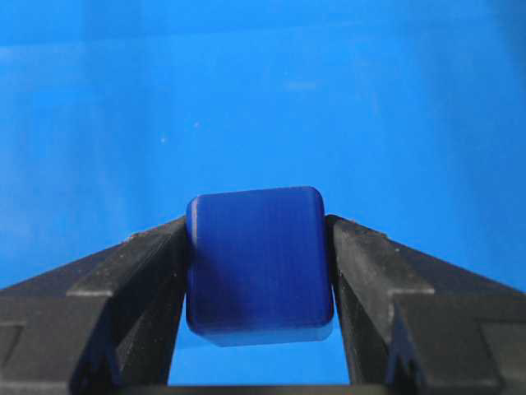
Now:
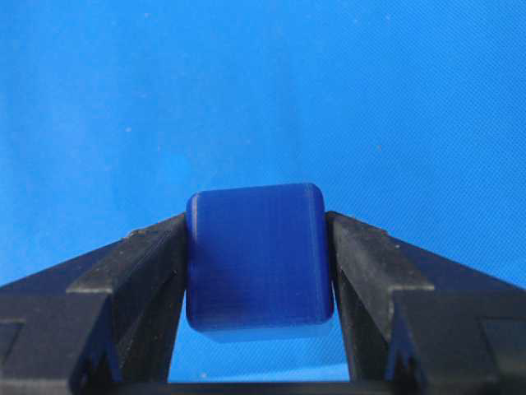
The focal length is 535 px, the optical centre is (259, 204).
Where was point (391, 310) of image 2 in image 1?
on the gripper
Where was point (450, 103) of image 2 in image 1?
[354, 184]
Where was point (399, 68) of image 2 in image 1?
[325, 167]
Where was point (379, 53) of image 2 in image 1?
[314, 160]
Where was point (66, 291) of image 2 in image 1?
on the gripper
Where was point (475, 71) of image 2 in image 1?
[366, 167]
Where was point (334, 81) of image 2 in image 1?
[291, 175]
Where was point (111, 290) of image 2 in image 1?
on the gripper
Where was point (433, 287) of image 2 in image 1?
on the gripper
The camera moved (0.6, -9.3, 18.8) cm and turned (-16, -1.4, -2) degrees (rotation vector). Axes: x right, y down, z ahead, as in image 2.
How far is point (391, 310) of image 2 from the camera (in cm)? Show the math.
Same point in image 1: it moves with the camera, so can't triangulate
Depth by eye ≈ 9.2 cm
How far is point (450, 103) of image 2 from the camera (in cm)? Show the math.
Same point in image 1: (354, 184)
Lens distortion: small
Corrected for the turn = (354, 184) rotated by (16, 1.4, 2) degrees = (376, 32)
Disparity in x = 376 - 450 = -74 px
Pixels from centre = 376 - 259 = 117 px
Depth = (focal length · move right - pixels from centre · move ahead) / disparity = (535 · 0.6 - 117 · 18.8) / (-74) = (321 - 2199.6) / (-74) = -1878.6 / (-74) = 25.4 cm
